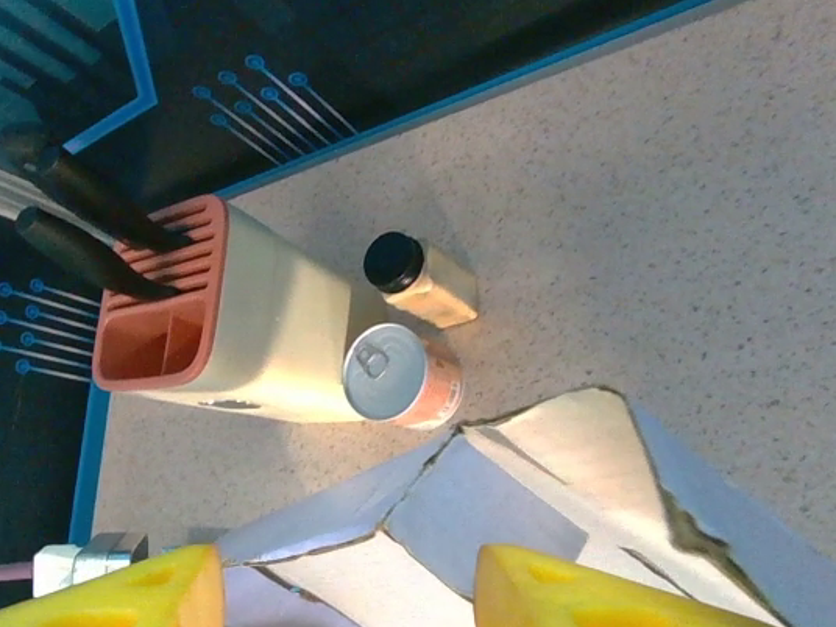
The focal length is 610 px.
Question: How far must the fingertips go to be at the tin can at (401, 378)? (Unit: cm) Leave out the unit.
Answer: 36.1

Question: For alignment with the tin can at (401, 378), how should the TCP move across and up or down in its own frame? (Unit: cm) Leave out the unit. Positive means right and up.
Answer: [4.3, -14.6]

